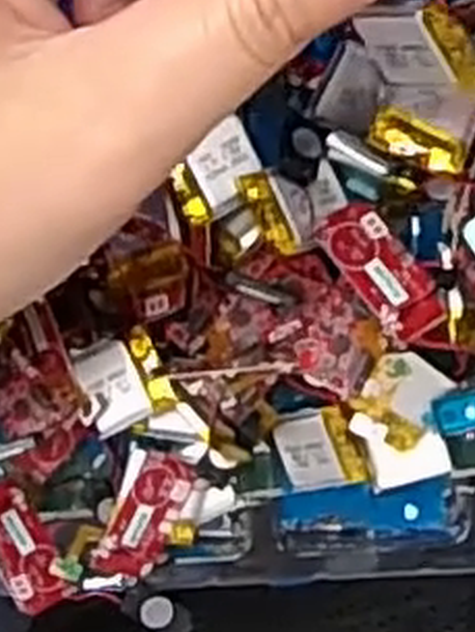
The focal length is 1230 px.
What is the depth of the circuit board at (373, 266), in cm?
23.9
